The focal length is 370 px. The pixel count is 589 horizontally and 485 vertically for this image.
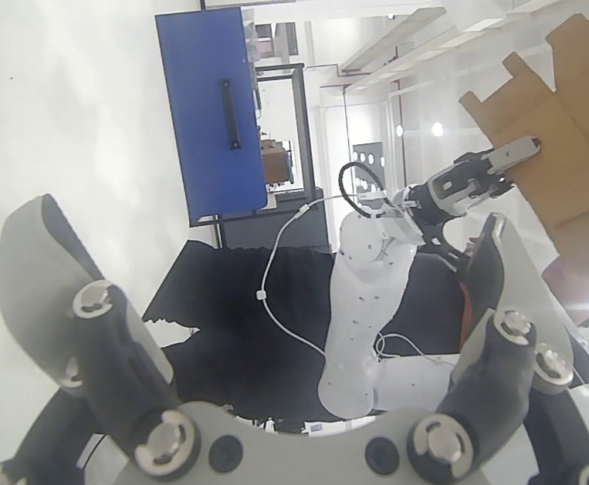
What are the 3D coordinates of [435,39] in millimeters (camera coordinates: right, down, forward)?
(2513, -3590, 6072)

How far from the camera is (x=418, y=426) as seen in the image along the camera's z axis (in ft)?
0.208

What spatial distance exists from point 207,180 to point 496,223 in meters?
0.655

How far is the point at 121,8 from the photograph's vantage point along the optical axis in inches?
16.88

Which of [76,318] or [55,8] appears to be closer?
[76,318]

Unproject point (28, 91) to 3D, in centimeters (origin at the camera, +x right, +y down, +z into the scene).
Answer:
(-17.7, -9.9, 23.3)

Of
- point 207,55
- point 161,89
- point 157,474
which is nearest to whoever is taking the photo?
point 157,474

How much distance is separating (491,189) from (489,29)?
23.785ft

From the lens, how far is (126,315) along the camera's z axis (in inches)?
3.28

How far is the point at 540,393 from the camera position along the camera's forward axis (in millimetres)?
82

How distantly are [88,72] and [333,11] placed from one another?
6.478 m

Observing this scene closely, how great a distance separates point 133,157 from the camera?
42.5cm

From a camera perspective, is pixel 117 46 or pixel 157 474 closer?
pixel 157 474

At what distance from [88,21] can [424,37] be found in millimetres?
7732

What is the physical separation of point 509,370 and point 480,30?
7.550 meters

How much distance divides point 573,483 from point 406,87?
8331mm

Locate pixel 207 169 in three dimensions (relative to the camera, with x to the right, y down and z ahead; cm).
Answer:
(-16.9, -14.2, 71.1)

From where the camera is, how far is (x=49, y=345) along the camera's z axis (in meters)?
0.082

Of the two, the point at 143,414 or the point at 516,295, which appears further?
the point at 516,295

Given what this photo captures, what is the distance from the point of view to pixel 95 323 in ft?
0.260

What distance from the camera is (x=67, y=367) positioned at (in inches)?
3.25

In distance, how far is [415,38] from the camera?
6.738 m

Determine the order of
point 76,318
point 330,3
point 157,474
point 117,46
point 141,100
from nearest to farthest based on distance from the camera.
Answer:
1. point 157,474
2. point 76,318
3. point 117,46
4. point 141,100
5. point 330,3
